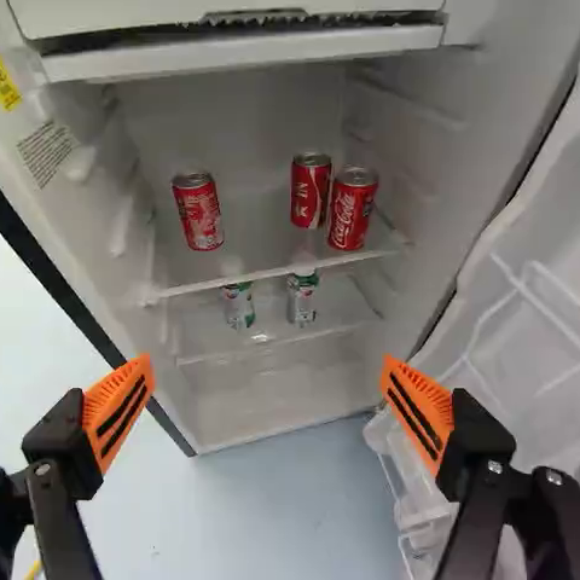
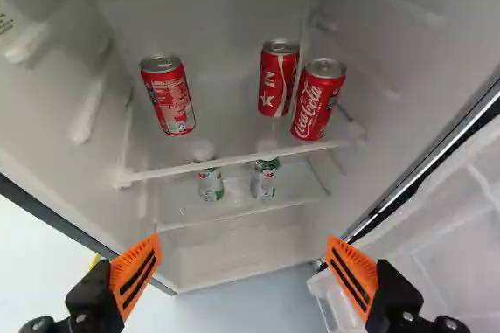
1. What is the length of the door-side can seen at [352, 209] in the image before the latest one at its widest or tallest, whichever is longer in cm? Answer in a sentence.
The maximum extent of the door-side can seen at [352, 209] in the image before the latest one is roughly 10.9 cm.
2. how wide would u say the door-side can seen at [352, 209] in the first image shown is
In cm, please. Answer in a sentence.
The width across the door-side can seen at [352, 209] in the first image shown works out to 5.3 cm.
